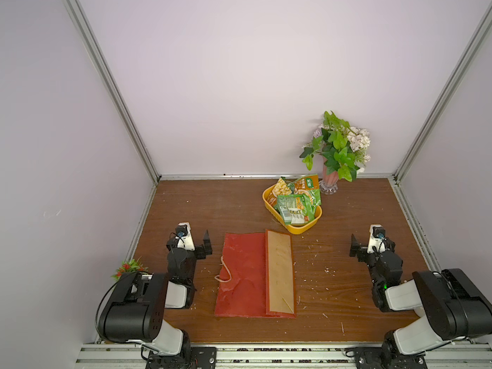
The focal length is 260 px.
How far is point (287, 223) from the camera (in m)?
0.981
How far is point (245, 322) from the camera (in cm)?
82.7
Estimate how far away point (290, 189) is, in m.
1.065
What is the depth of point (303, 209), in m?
1.036
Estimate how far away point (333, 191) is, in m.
1.174
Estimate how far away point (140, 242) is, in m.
1.031
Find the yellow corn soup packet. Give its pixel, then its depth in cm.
(282, 187), 108.0 cm
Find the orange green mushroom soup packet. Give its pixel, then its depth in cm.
(309, 185), 105.3 cm
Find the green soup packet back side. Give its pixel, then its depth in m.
(295, 209), 1.030 m
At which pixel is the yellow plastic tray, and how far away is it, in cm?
(295, 230), 99.6 cm
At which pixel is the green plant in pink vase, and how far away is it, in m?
(342, 146), 0.903 m
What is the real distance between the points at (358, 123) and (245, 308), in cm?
81.3
